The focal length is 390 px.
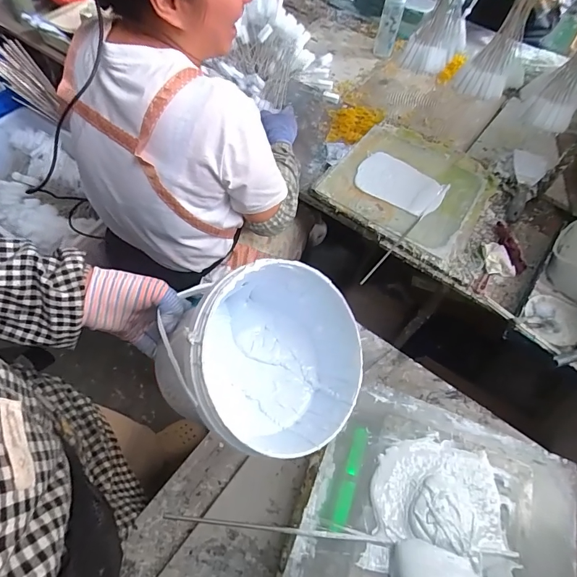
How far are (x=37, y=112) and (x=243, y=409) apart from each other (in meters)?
1.333

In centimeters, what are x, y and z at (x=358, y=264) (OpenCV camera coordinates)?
(27.9, -9.5, 156.5)

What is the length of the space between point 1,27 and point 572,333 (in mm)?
1751

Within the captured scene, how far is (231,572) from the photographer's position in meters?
0.562

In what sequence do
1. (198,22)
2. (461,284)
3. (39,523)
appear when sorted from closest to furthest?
(39,523)
(198,22)
(461,284)

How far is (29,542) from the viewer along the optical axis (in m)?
0.294

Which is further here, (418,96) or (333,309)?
(418,96)

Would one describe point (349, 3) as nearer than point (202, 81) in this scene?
No

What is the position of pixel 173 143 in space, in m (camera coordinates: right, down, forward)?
(-0.172, -0.217, 0.585)

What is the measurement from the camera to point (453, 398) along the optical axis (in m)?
0.704

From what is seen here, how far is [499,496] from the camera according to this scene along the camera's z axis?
522mm

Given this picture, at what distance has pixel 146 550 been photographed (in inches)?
22.71

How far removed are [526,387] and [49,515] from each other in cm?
111.8

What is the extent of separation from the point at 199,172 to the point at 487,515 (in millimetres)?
628

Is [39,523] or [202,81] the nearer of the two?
[39,523]

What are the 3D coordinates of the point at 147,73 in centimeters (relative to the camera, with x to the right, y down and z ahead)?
(-20.6, -31.4, 57.3)

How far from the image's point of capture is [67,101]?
2.147 feet

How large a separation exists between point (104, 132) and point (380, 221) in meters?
0.589

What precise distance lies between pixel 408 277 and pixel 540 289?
459 millimetres

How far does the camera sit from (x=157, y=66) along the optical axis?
22.63 inches

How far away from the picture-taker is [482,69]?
2.705 feet

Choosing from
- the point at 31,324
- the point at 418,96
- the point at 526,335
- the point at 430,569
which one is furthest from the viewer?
the point at 418,96

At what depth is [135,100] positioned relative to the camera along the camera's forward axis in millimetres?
578
